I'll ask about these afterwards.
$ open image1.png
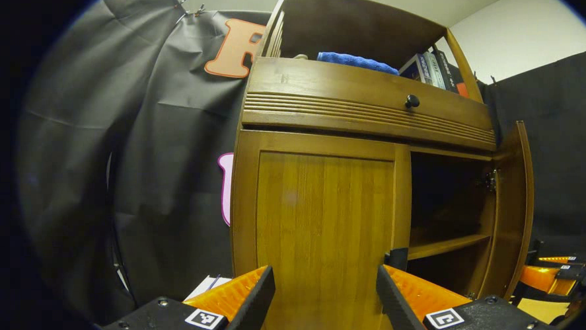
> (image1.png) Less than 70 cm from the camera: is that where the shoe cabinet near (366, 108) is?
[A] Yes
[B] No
A
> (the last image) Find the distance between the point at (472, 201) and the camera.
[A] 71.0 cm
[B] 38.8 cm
B
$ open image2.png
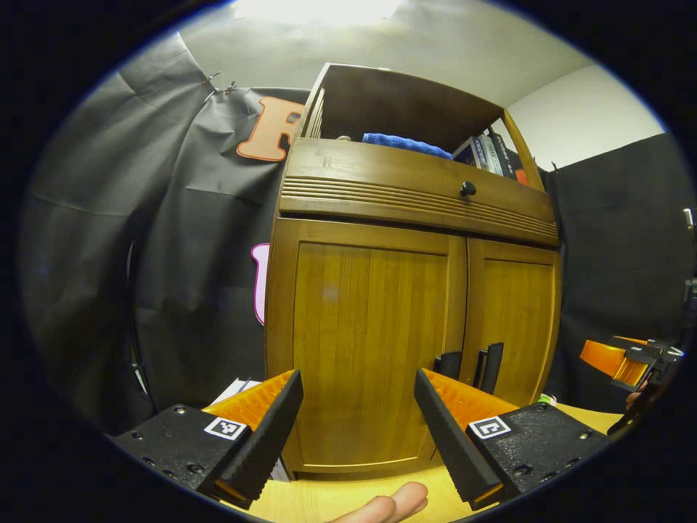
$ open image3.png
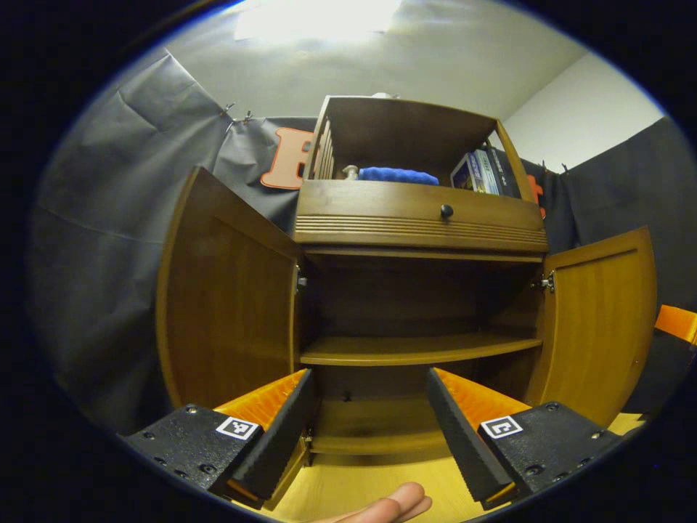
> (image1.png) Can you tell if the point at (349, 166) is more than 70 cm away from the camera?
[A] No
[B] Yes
A
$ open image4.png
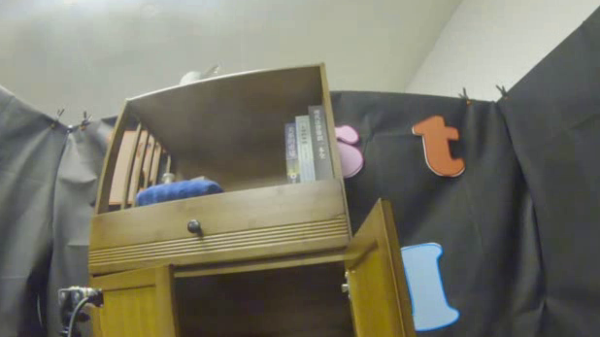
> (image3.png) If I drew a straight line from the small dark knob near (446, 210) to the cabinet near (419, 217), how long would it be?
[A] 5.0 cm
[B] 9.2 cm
A
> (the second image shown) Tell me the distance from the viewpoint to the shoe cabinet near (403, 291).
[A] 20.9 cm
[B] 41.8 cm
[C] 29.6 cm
C
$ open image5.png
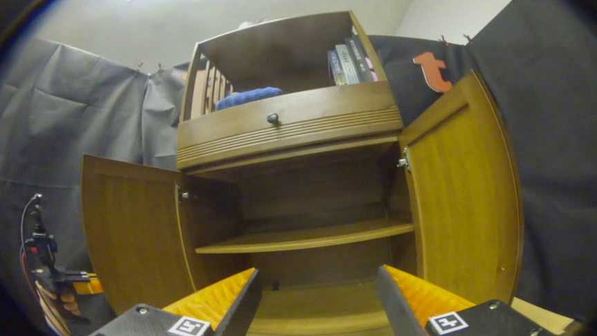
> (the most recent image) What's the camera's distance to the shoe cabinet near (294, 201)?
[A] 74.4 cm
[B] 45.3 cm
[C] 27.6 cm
A
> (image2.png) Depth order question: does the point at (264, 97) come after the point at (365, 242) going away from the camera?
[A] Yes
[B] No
A
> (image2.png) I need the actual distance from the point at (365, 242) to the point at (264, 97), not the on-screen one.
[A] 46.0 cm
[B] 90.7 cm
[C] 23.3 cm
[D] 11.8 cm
B
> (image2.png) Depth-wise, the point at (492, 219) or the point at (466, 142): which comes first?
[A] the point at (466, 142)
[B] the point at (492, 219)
B
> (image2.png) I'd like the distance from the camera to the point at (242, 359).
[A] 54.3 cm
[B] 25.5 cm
A
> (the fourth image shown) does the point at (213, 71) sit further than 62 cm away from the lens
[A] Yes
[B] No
A
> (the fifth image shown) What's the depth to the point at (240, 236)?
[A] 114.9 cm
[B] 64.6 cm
B
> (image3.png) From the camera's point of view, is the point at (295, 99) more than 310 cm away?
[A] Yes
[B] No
B
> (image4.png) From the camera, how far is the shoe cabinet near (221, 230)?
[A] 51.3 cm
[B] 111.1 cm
A
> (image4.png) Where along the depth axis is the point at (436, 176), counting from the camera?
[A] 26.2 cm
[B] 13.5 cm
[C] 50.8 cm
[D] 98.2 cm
D
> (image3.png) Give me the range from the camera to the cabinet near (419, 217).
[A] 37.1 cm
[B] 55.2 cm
A
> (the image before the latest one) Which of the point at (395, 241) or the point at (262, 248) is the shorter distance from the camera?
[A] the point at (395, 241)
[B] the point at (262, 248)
A
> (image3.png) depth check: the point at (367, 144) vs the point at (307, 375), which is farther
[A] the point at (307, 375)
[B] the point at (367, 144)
B
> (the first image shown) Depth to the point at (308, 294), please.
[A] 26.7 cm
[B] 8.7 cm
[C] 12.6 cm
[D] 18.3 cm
A
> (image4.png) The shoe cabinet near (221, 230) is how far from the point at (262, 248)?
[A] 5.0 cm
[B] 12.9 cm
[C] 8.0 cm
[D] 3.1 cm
C
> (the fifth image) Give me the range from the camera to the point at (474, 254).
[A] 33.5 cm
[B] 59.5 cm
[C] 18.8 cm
C
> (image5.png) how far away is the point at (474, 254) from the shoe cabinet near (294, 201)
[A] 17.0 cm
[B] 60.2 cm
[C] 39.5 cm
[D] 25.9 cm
B
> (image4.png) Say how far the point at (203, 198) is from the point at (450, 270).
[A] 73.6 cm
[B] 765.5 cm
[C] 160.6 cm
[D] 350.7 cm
A
